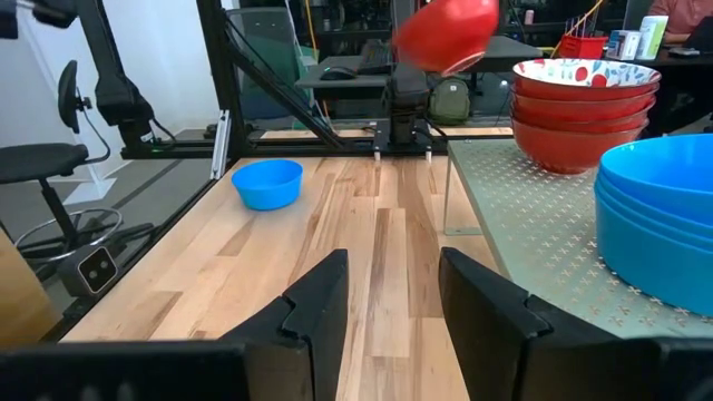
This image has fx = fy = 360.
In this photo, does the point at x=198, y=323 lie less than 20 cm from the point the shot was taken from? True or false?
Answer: false
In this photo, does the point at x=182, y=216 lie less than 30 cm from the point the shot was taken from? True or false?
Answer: false
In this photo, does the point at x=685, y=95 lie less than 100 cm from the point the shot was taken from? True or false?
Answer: false
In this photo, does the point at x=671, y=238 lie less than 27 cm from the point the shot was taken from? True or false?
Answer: true
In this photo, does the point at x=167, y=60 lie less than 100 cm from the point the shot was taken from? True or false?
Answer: false
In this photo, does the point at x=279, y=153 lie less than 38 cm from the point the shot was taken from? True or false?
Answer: false
